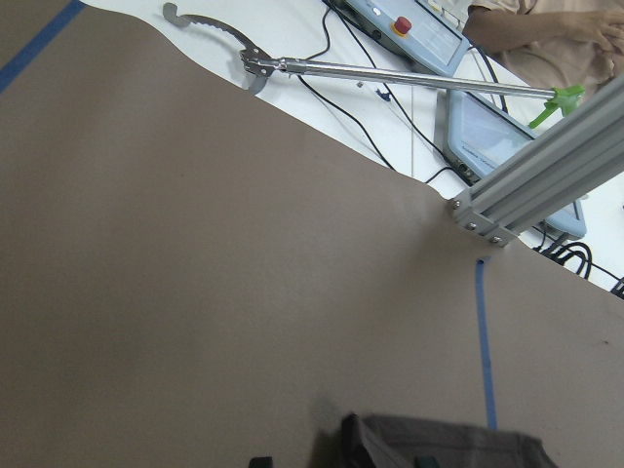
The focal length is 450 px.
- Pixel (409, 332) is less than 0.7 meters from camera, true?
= Yes.
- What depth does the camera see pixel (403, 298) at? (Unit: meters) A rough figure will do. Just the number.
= 0.36
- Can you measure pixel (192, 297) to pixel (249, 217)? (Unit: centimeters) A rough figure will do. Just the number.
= 8
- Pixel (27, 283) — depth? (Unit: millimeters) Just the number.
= 229
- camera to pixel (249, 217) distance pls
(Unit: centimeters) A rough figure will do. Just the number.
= 32
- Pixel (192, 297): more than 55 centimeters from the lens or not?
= No.
